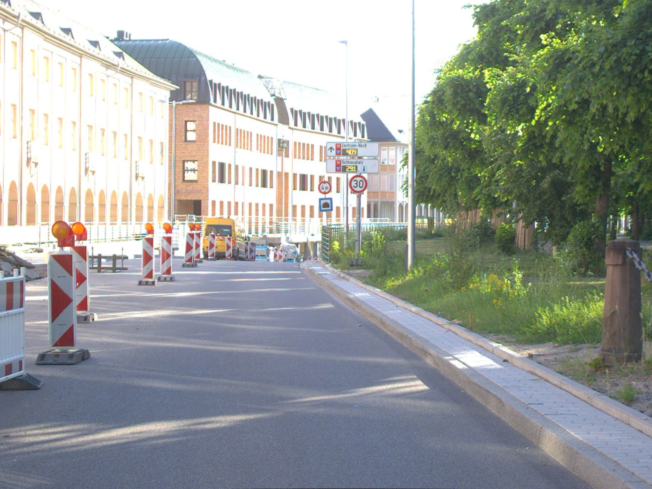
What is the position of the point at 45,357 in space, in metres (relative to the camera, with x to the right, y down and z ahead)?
(-3.14, 1.25, 15.66)

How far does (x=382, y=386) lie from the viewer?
1286cm

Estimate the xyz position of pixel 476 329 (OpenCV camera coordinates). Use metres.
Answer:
(1.79, 1.00, 16.60)

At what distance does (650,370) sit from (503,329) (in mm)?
4464

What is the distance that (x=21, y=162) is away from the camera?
79.9m

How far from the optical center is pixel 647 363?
11.6 m

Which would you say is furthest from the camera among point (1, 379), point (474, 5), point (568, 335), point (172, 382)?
point (474, 5)

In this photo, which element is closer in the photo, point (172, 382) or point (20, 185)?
point (172, 382)

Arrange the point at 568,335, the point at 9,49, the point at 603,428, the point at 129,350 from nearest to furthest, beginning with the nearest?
the point at 603,428
the point at 568,335
the point at 129,350
the point at 9,49

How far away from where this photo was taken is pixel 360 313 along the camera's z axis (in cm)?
2311

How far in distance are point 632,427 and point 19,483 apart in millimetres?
4026

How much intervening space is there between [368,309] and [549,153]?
1693cm

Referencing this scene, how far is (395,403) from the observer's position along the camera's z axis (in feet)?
38.3

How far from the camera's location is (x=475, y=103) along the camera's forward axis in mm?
50772

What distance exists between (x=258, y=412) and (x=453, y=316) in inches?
325

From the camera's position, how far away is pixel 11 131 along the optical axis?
78.7 metres

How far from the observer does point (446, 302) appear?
2083 cm

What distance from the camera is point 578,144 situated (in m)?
37.1

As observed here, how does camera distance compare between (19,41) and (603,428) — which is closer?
(603,428)

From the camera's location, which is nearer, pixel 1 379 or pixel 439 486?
pixel 439 486

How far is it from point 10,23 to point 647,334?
230 feet

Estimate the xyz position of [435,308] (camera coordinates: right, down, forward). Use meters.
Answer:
(1.61, 0.93, 20.48)

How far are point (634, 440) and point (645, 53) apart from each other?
48.9ft
